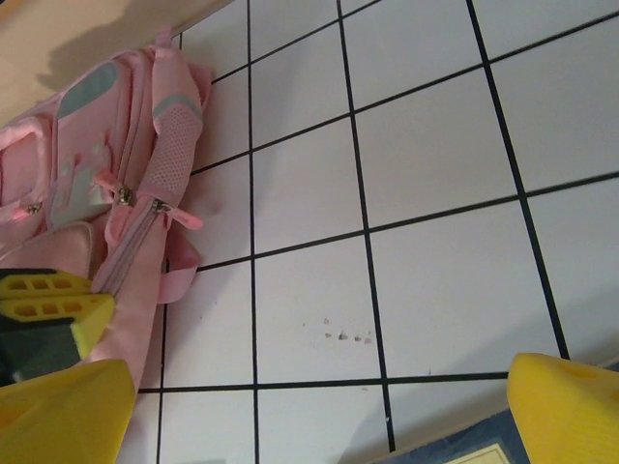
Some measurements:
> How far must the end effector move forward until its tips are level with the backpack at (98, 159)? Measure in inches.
About 11.1 in
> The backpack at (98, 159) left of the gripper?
Yes
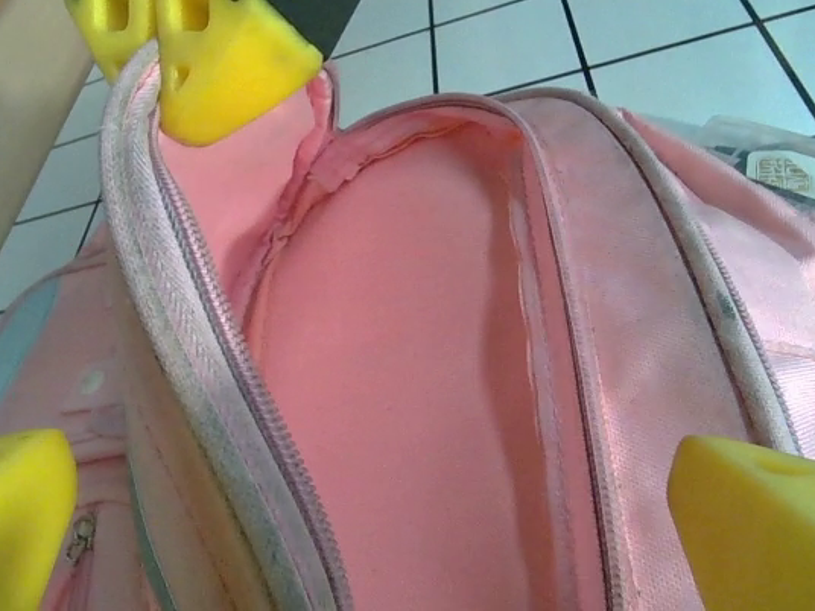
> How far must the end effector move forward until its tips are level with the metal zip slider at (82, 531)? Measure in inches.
About 3.2 in
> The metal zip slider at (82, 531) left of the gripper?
Yes
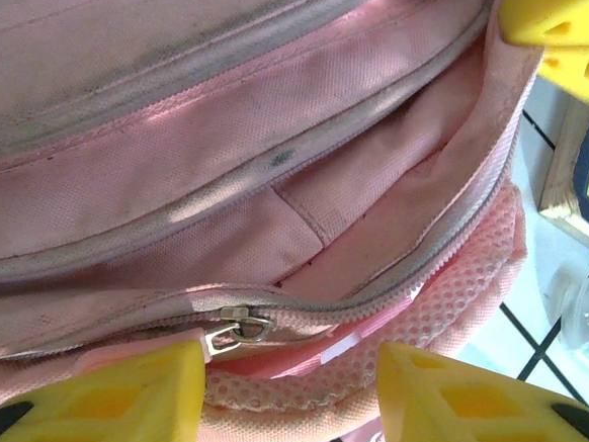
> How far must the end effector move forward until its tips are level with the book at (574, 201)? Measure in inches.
About 4.5 in
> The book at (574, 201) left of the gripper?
No
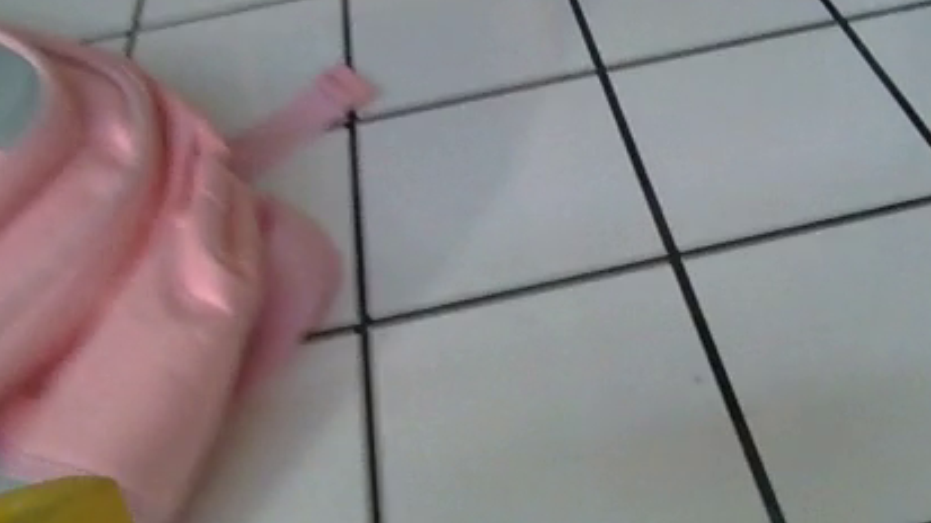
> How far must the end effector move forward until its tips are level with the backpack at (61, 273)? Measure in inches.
About 4.9 in
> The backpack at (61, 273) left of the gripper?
Yes
